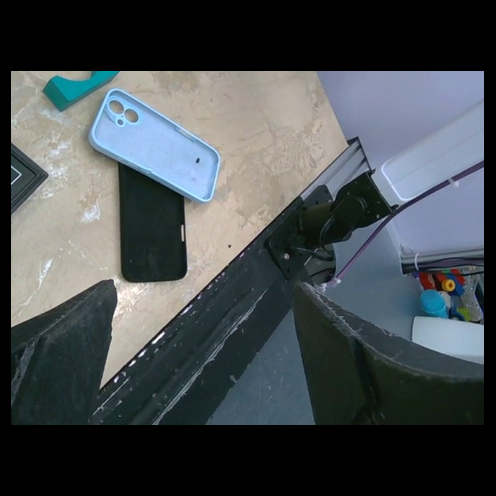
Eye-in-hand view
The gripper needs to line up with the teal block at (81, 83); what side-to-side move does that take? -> 12.7 cm left
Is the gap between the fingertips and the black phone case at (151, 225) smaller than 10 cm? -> no
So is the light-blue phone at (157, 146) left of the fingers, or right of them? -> left
